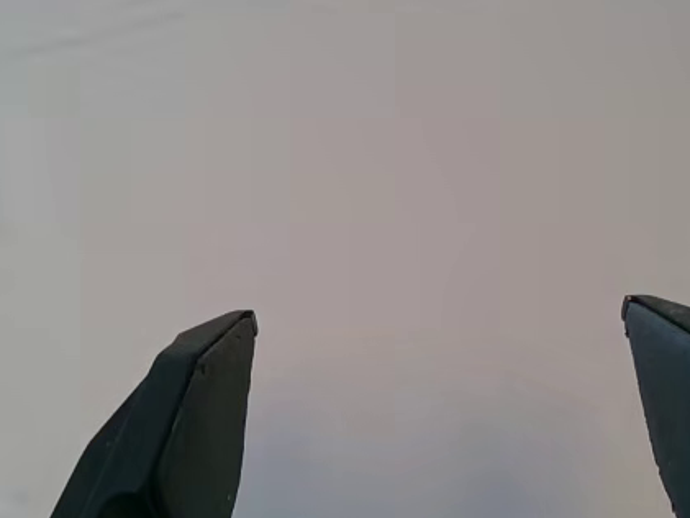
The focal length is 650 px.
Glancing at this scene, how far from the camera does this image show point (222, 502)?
3.86 inches

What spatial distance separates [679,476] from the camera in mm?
93

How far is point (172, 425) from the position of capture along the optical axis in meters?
0.084

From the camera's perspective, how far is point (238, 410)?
0.362 feet

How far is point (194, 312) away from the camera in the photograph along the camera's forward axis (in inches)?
8.76

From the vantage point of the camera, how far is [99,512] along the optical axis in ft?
0.238
